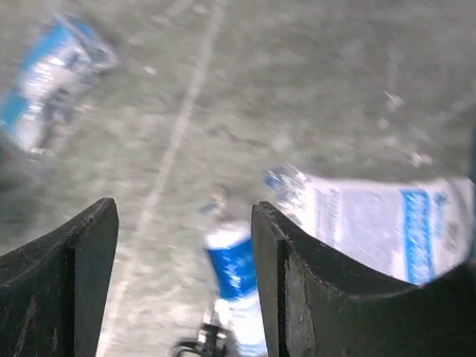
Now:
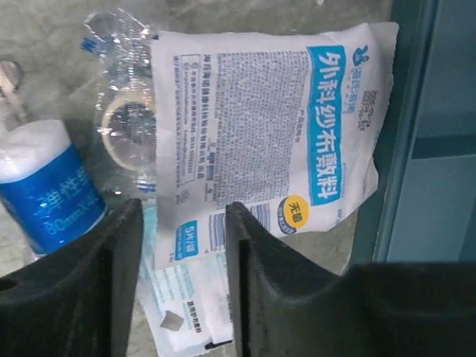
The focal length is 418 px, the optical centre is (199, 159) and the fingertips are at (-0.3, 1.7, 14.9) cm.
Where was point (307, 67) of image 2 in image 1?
[401, 203]
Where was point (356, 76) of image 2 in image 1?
[440, 213]
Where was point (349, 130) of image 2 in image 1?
[438, 250]
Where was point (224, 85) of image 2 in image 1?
[346, 209]
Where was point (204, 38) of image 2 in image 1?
[335, 181]
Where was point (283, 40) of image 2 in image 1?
[385, 186]
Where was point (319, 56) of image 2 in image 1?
[409, 197]
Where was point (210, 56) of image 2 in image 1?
[338, 192]
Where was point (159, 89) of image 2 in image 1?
[307, 207]
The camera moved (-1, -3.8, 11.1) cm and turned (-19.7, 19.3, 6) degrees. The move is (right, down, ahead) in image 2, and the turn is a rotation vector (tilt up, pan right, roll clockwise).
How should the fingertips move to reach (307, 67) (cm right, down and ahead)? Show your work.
Same point in image 1: (401, 203)
Lens distortion: small
Without the rotation = (401, 203) rotated by (19.7, -19.3, -6) degrees = (245, 46)
Disparity in x = 245 − 307 = -62 px
Pixels from centre = 245 − 199 = 46 px
Depth = (focal length × move right − pixels from centre × move ahead) / disparity = (418 × (-1) − 46 × 11.1) / (-62) = (-418 − 510.6) / (-62) = -928.6 / (-62) = 15.0 cm
Right of the camera = (x − centre x) × depth / focal length = (307 − 199) × 15.0 / 418 = 3.9 cm
Down from the camera = (y − centre y) × depth / focal length = (67 − 159) × 15.0 / 418 = -3.3 cm
From the fingertips = (right, down, depth) − fingertips = (3.9, -3.3, 15.0) − (-0.3, 1.7, 14.9) = (4.2, -5.0, 0.1) cm
Would closing now pinch that exact spot? no
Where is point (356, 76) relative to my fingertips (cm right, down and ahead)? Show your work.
Same point in image 1: (440, 213)
Lens distortion: small
Without the rotation = (440, 213) rotated by (19.7, -19.3, -6) degrees = (277, 52)
Disparity in x = 277 − 356 = -79 px
Pixels from centre = 277 − 199 = 78 px
Depth = (focal length × move right − pixels from centre × move ahead) / disparity = (418 × (-1) − 78 × 11.1) / (-79) = (-418 − 865.8) / (-79) = -1283.8 / (-79) = 16.3 cm
Right of the camera = (x − centre x) × depth / focal length = (356 − 199) × 16.3 / 418 = 6.1 cm
Down from the camera = (y − centre y) × depth / focal length = (76 − 159) × 16.3 / 418 = -3.2 cm
From the fingertips = (right, down, depth) − fingertips = (6.1, -3.2, 16.3) − (-0.3, 1.7, 14.9) = (6.4, -4.9, 1.4) cm
Would closing now pinch that exact spot? no
